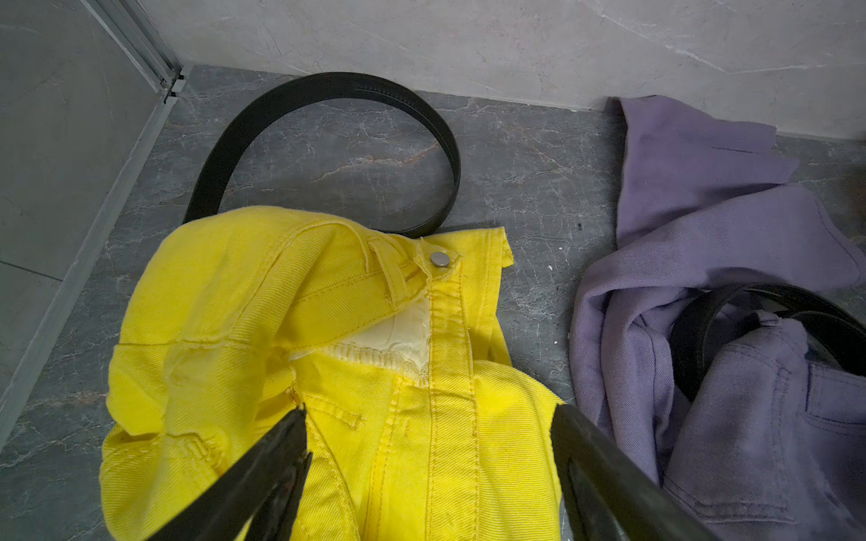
Which direction in the picture, left or right, would the black leather belt near 320,87 travel if it were pushed directly away from the gripper?
Answer: left
Seen from the camera, to align the gripper with the black leather belt near 320,87, should I move the gripper right or left?
Answer: left
Does the metal button near 440,260 fail to be nearer the camera than the black leather belt near 320,87?
Answer: no
Trimming the image upward from its lower edge, which of the metal button near 440,260 or the black leather belt near 320,87 is the last to be trimmed off?
Answer: the black leather belt
